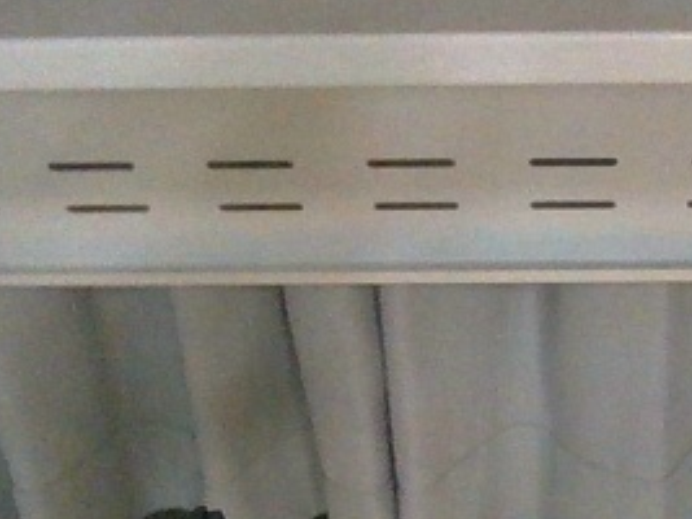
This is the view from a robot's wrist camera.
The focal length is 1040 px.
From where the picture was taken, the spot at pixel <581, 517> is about 71 cm away.
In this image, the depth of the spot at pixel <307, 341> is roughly 70 cm.
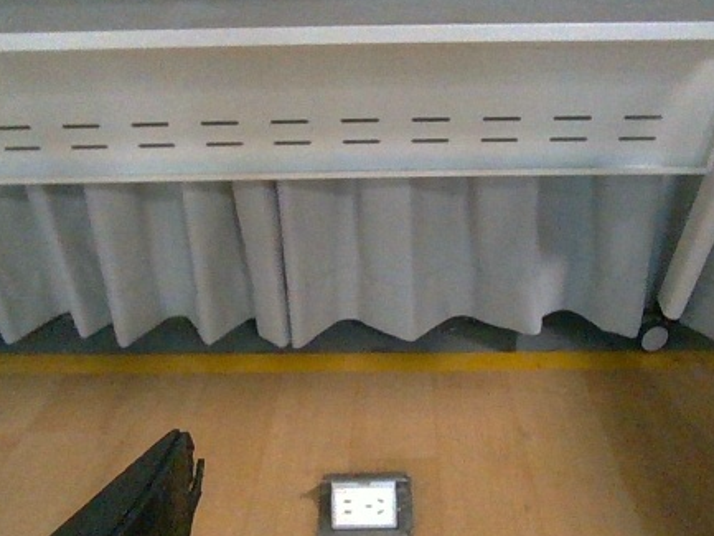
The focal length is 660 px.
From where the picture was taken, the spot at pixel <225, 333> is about 108 cm away.
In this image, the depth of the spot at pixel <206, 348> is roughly 107 cm.
